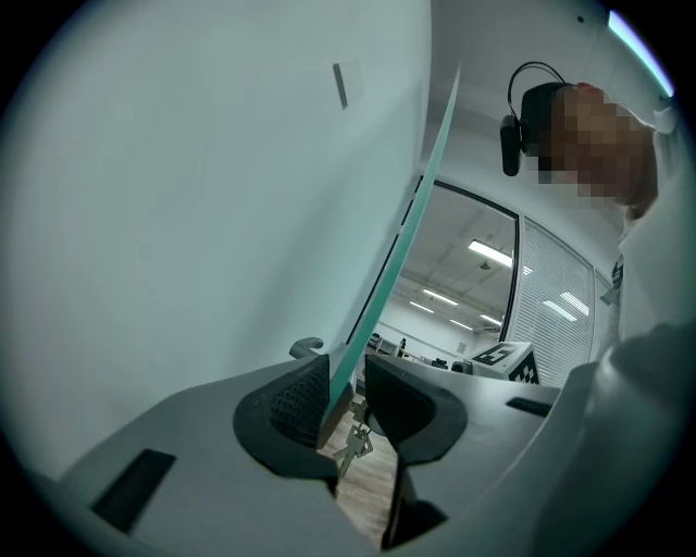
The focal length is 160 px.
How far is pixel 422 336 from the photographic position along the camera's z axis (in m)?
5.12

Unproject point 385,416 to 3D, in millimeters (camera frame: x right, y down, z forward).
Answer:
(22, 79, 76)

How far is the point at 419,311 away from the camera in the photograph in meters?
5.32

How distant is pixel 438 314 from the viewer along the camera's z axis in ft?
17.05

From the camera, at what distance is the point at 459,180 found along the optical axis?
1056 millimetres

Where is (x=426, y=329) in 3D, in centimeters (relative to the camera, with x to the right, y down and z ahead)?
(269.9, 175.6, 515.0)

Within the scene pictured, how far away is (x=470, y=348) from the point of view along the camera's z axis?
4768 mm

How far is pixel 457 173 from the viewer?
3.504 ft

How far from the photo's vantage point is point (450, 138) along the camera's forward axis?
116.0cm

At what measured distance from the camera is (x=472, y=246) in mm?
2278

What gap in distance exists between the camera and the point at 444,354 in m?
4.88

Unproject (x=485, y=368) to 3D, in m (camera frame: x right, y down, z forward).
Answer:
(0.153, 0.101, 0.136)
